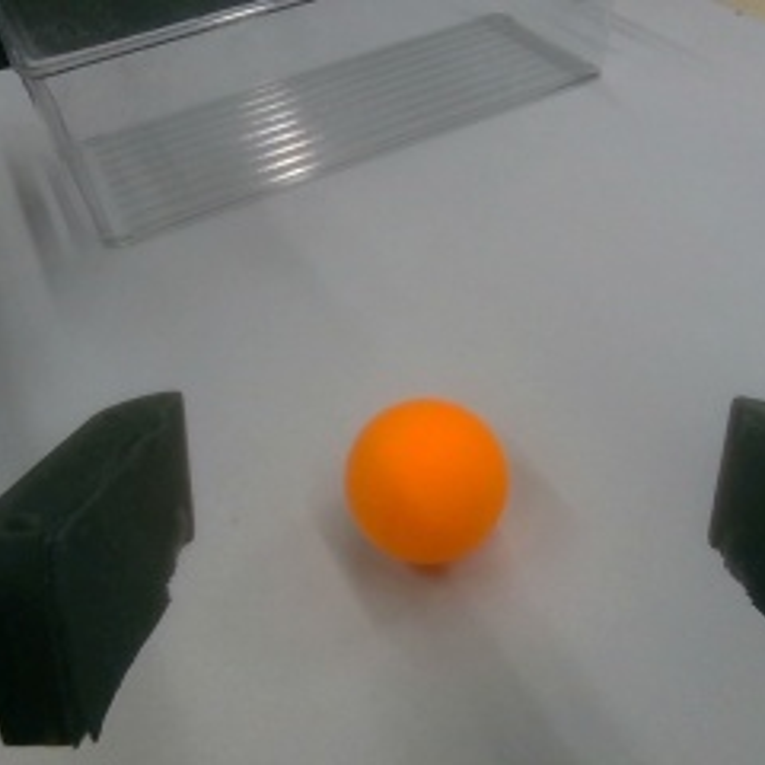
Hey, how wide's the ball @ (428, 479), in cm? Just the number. 3.9
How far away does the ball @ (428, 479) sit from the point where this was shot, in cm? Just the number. 15.7
